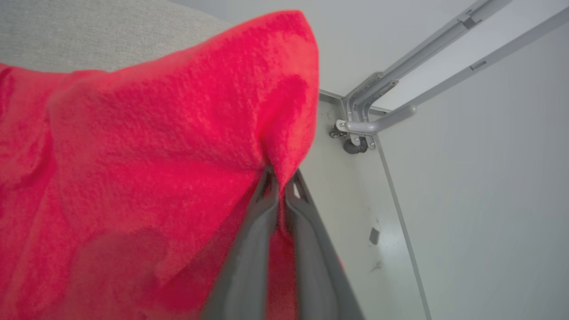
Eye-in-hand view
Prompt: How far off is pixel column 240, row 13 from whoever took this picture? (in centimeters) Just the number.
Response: 52.8

